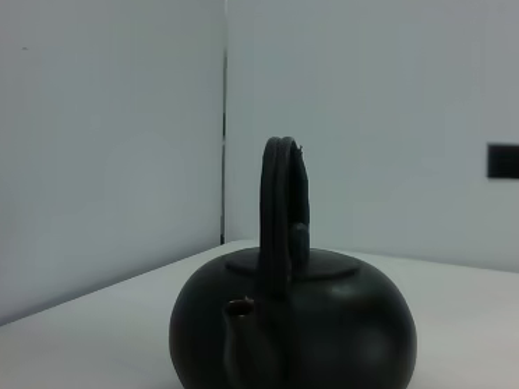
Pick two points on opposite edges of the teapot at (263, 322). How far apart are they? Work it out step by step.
True span ≈ 11.4 cm
Endpoints: (180, 380), (356, 258)
Span in the image = √((356 − 180)² + (380 − 258)²) = 214 px
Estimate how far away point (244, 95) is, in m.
0.935
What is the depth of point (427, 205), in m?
0.852
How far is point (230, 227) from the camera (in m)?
0.971
